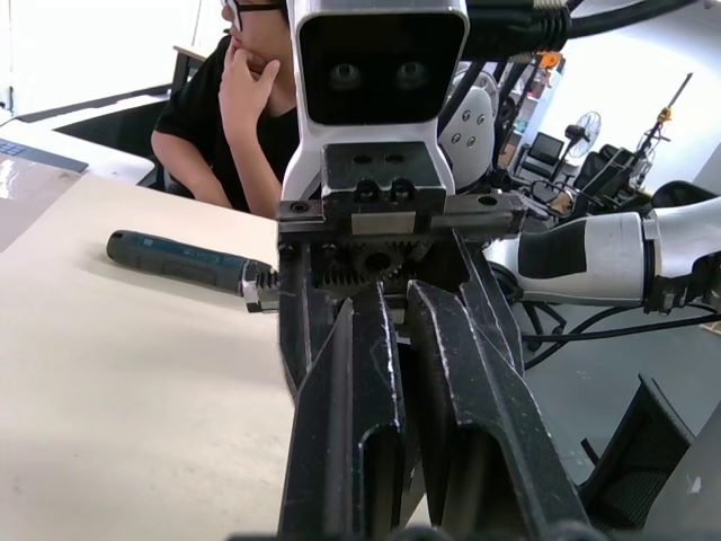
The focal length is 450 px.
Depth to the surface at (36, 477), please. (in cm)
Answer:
Roughly 26.0 centimeters
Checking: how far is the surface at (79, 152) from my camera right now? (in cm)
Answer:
Roughly 102.9 centimeters
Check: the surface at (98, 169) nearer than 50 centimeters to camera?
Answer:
No
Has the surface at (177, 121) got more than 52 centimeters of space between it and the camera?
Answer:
Yes
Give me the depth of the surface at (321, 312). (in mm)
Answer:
Roughly 112 millimeters
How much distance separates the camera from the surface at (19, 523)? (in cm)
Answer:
Roughly 23.8 centimeters
